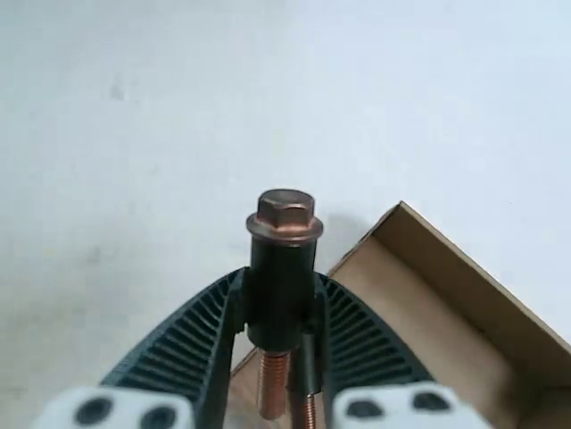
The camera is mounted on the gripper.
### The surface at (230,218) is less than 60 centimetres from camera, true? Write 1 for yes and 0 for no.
1

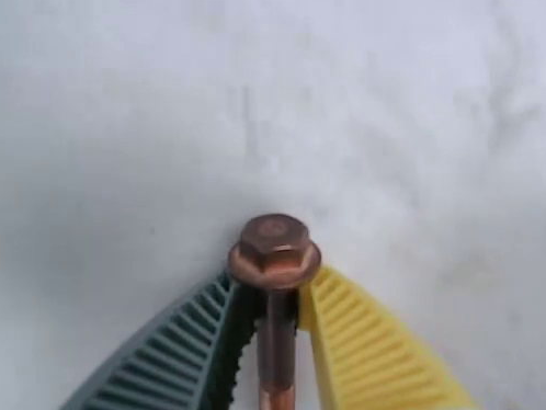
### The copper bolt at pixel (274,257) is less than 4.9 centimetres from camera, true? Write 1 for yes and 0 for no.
0

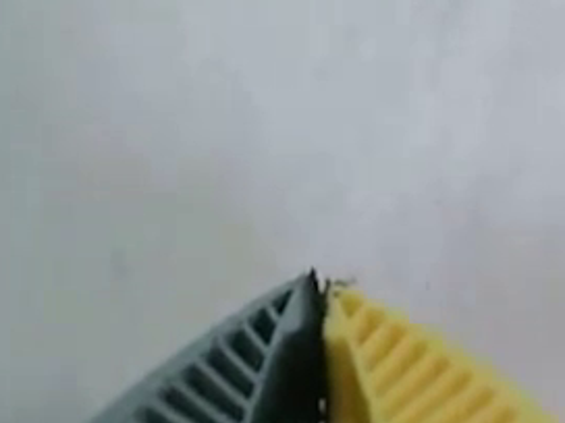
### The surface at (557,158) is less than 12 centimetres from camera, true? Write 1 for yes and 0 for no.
0

